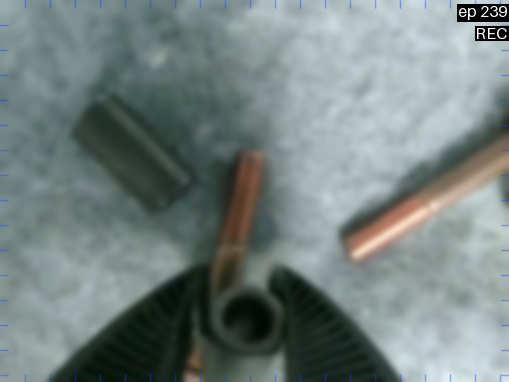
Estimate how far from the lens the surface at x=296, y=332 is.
0.095 m

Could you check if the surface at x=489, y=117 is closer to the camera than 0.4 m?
yes

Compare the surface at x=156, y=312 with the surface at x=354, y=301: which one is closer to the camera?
the surface at x=156, y=312

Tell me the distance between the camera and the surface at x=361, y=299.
0.140 m

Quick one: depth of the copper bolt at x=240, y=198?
0.132 m

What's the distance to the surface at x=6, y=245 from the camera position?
0.132 m

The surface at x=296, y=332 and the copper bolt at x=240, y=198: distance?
0.048 m

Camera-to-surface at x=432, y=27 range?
0.141 m

